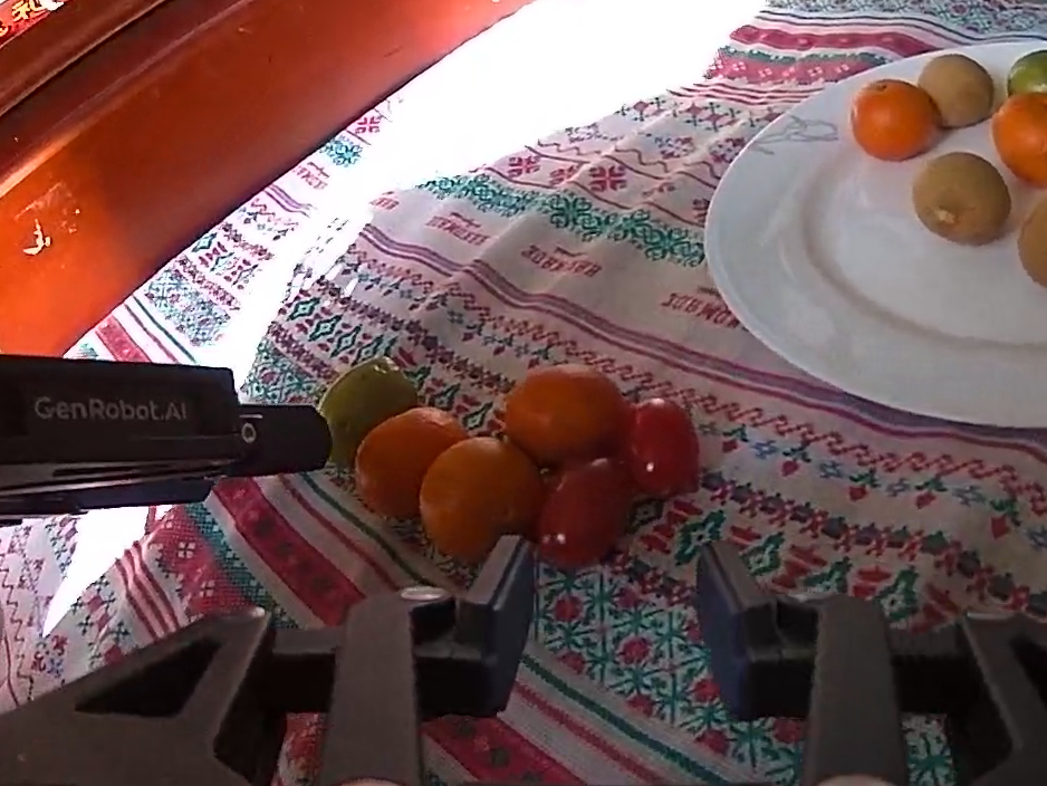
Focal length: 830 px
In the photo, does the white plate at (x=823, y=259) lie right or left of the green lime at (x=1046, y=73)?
left
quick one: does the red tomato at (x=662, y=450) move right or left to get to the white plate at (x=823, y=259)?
right
